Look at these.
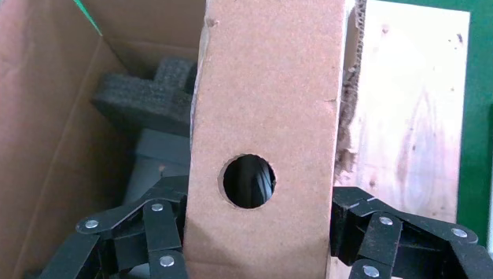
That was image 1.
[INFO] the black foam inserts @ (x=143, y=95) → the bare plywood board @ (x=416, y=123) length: 787 millimeters
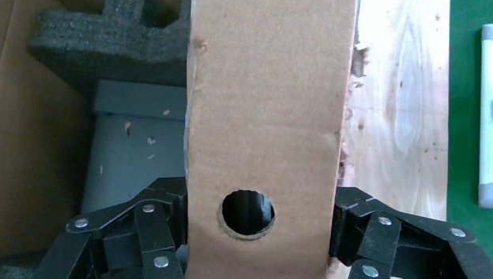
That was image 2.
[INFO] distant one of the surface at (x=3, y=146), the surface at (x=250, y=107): the surface at (x=3, y=146)
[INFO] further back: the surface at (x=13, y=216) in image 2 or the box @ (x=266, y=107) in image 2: the surface at (x=13, y=216) in image 2
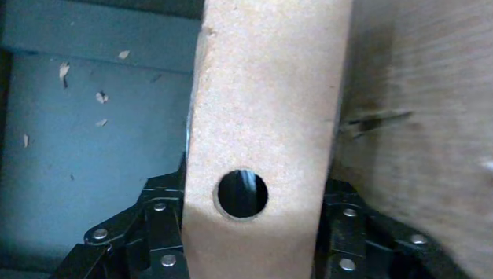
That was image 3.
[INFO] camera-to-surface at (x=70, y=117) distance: 263 millimeters
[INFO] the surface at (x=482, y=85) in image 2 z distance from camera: 988 millimeters
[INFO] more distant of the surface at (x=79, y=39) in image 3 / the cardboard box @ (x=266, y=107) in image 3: the surface at (x=79, y=39) in image 3
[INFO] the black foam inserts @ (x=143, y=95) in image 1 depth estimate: 413 millimeters
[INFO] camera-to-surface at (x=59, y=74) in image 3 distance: 261 millimeters
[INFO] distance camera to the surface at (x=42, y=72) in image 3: 259 millimeters
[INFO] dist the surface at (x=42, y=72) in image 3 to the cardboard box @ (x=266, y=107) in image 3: 221 millimeters
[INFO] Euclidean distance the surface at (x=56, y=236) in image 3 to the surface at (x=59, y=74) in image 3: 131 millimeters
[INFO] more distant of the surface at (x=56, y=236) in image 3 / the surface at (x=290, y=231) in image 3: the surface at (x=56, y=236) in image 3
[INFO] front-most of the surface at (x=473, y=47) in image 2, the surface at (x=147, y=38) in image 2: the surface at (x=147, y=38) in image 2
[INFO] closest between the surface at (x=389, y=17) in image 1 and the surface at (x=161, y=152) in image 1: the surface at (x=161, y=152) in image 1
